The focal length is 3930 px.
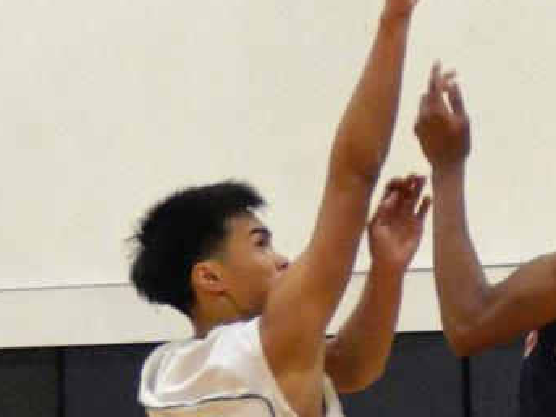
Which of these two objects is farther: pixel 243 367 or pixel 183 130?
pixel 183 130

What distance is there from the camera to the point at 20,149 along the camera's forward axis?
516 inches

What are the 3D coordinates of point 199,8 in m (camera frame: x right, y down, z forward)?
(-0.26, -0.66, 12.94)

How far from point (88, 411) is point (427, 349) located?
1167 mm

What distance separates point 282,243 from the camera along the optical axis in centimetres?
1268

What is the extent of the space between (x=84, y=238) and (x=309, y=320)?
18.2 ft

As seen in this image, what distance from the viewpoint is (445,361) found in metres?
12.2

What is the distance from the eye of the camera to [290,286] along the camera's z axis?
24.6 feet

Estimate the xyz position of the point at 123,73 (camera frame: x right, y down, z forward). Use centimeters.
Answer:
(-51, -45, 1301)

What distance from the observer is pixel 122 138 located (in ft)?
42.6

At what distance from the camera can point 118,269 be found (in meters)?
12.9

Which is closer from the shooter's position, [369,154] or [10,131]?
[369,154]

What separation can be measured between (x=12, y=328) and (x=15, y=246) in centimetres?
39

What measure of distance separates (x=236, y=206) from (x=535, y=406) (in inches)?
40.9

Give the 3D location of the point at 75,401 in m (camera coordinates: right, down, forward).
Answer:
(-0.65, 0.62, 12.66)

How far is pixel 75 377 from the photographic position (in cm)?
1267

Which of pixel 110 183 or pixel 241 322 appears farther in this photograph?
pixel 110 183

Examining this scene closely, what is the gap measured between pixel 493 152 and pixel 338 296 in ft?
16.5

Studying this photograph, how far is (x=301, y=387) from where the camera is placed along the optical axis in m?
7.58

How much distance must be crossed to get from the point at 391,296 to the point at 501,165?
4.63 m

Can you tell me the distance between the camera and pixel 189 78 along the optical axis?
508 inches
